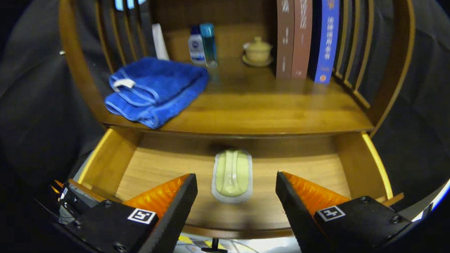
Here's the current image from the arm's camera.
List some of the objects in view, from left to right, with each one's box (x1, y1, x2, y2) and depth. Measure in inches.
1. wooden drawer: [77, 127, 393, 238]; 11.5 in
2. blue towel: [105, 58, 209, 129]; 9.9 in
3. white tube: [152, 23, 169, 60]; 16.3 in
4. white blue-capped bottle: [188, 26, 207, 65]; 16.4 in
5. teal bottle: [199, 23, 218, 68]; 14.2 in
6. pale green pouch: [212, 149, 253, 204]; 9.9 in
7. yellow gaiwan teacup: [243, 36, 273, 63]; 15.1 in

